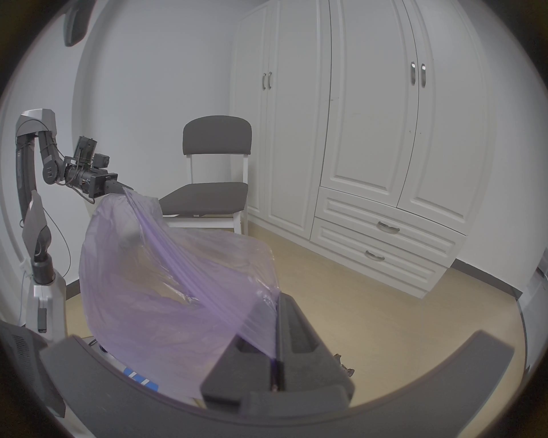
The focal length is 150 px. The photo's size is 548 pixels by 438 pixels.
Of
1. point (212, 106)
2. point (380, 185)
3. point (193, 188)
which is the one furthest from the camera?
point (212, 106)

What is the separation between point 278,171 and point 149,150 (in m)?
0.943

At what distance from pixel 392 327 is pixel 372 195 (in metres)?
0.635

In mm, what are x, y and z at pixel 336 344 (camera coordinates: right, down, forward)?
(248, 495, 452)

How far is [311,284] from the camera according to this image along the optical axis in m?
0.737

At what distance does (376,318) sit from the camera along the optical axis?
1.735 ft

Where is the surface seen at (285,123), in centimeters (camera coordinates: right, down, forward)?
(6.5, -54.8, 75.5)

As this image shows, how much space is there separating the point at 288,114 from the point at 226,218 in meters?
0.664

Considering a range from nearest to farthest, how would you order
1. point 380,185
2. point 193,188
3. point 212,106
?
point 380,185 < point 193,188 < point 212,106

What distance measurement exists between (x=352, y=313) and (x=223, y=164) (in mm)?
1441

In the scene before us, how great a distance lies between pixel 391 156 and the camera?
0.504 m

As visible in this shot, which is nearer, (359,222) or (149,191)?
(359,222)

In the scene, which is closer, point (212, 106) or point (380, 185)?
point (380, 185)

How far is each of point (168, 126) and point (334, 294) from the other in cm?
152.9

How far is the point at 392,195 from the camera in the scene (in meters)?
0.557

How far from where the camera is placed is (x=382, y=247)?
2.144ft

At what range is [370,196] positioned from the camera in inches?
24.47

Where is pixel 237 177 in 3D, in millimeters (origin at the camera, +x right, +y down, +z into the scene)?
(-307, -351, 1191)

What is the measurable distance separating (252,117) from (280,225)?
0.785 m

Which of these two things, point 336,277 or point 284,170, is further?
point 284,170

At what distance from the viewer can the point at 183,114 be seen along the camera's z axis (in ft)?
2.865

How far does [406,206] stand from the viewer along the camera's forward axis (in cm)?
52.7

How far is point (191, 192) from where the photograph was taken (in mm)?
621
